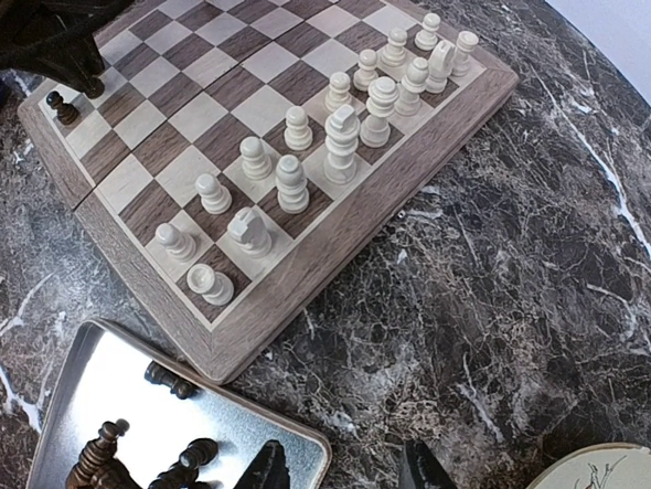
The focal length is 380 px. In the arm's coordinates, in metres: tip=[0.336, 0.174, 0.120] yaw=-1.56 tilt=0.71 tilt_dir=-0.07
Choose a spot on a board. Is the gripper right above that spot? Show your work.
Board: at (202, 76)
Spot straight below the gripper: (331, 411)
Offset right in the image ≈ -0.090 m
Offset up in the image ≈ 0.206 m
Image right, in the arm's axes = (cos(yaw), sin(yaw)) = (cos(-1.56), sin(-1.56)) = (0.011, -1.000)
Image up, in the arm's axes = (-sin(yaw), cos(yaw)) = (1.000, 0.011)
Move = offset right × image right + offset up × image up = -0.090 × (0.011, -1.000) + 0.206 × (1.000, 0.011) = (0.205, 0.092) m
Target = tip + move = (0.336, 0.174) + (0.205, 0.092) = (0.541, 0.266) m
Distance to move = √(0.205² + 0.092²) = 0.225 m
Lined up (within 0.02 m)? 0.225 ≥ 0.02, so no
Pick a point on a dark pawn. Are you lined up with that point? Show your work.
Dark pawn: at (67, 113)
Spot straight below the gripper: (331, 411)
Offset right in the image ≈ -0.190 m
Offset up in the image ≈ 0.184 m
Image right, in the arm's axes = (cos(yaw), sin(yaw)) = (cos(-1.56), sin(-1.56)) = (0.011, -1.000)
Image up, in the arm's axes = (-sin(yaw), cos(yaw)) = (1.000, 0.011)
Move = offset right × image right + offset up × image up = -0.190 × (0.011, -1.000) + 0.184 × (1.000, 0.011) = (0.182, 0.192) m
Target = tip + move = (0.336, 0.174) + (0.182, 0.192) = (0.518, 0.366) m
Distance to move = √(0.182² + 0.192²) = 0.265 m
Lined up (within 0.02 m)? 0.265 ≥ 0.02, so no
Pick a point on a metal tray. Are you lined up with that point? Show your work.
Metal tray: at (102, 386)
Spot straight below the gripper: (331, 411)
Offset right in the image ≈ -0.143 m
Offset up in the image ≈ 0.005 m
Image right, in the arm's axes = (cos(yaw), sin(yaw)) = (cos(-1.56), sin(-1.56)) = (0.011, -1.000)
Image up, in the arm's axes = (-sin(yaw), cos(yaw)) = (1.000, 0.011)
Move = offset right × image right + offset up × image up = -0.143 × (0.011, -1.000) + 0.005 × (1.000, 0.011) = (0.003, 0.143) m
Target = tip + move = (0.336, 0.174) + (0.003, 0.143) = (0.339, 0.317) m
Distance to move = √(0.003² + 0.143²) = 0.143 m
Lined up (within 0.02 m)? 0.143 ≥ 0.02, so no
